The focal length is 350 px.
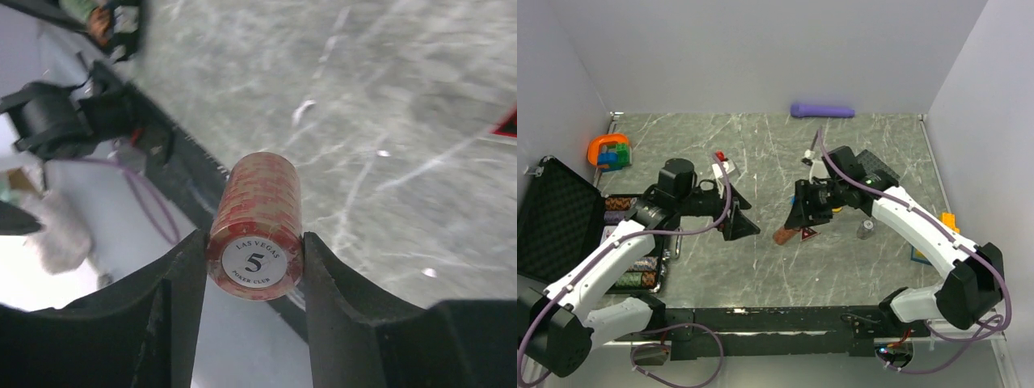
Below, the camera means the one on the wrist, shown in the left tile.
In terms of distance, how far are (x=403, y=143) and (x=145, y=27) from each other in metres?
0.347

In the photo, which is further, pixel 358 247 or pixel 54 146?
pixel 54 146

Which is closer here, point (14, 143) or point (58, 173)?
point (14, 143)

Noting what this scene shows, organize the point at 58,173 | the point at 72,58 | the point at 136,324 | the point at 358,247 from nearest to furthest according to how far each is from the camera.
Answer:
the point at 136,324 < the point at 358,247 < the point at 72,58 < the point at 58,173

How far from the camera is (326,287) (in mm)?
85

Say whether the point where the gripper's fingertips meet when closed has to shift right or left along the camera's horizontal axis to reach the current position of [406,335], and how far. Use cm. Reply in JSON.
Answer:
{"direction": "right", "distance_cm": 1.9}

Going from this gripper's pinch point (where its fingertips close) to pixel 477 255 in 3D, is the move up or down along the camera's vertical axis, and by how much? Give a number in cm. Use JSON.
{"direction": "down", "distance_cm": 2.8}

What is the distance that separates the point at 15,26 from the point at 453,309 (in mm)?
789

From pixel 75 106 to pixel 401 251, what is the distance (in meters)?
0.407

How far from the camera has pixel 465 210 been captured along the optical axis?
25.2cm

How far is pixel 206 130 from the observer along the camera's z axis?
421 millimetres

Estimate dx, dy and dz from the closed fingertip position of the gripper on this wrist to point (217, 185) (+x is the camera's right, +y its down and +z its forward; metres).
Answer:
(-0.049, -0.030, 0.290)

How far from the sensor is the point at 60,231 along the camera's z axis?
30.63 inches

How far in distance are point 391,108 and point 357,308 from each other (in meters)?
0.231

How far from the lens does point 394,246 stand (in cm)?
30.2

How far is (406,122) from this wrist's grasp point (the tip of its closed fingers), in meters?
0.173

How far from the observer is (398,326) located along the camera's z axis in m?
0.043

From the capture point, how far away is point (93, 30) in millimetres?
436

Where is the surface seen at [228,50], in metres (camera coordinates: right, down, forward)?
(-0.031, -0.146, 0.356)

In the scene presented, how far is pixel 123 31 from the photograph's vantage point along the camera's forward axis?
42.0 centimetres

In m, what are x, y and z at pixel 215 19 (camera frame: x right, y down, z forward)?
(-0.043, -0.177, 0.353)

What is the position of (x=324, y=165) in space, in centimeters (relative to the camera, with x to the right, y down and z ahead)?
(6.1, -2.7, 32.3)

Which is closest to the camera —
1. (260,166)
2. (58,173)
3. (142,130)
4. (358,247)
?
(260,166)

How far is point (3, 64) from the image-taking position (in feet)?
2.092

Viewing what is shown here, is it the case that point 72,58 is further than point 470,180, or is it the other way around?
point 72,58

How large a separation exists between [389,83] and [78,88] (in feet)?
1.735

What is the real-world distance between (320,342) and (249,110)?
300mm
